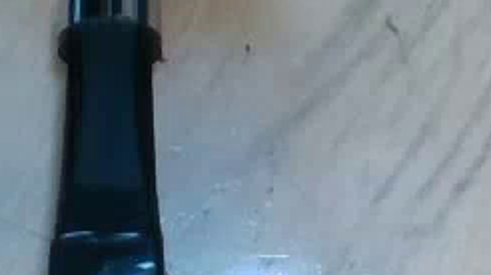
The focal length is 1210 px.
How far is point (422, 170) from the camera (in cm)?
30.7
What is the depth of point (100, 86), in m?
0.284
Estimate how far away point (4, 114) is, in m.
0.304
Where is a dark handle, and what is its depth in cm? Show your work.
Position in the image: (104, 252)
Edge pixels: (62, 172), (154, 172)
Span in the image = 154 − 62 = 92 px
Actual span ≈ 2.1 cm
Distance from the camera = focal length × actual span ÷ span in the image = 1210 × 2.1 ÷ 92 = 27.6 cm
